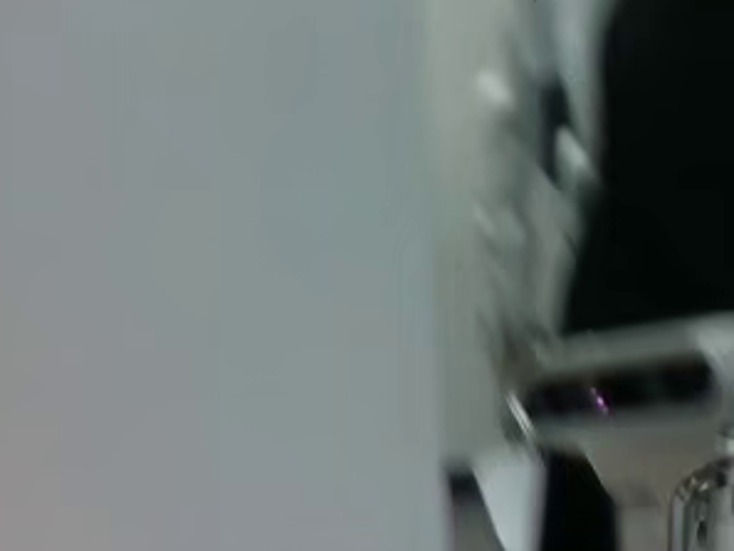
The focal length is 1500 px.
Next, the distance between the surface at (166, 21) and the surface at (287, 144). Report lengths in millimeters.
86 mm
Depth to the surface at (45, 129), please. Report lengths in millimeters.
733 mm
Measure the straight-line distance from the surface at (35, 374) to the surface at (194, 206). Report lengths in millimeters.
117 mm
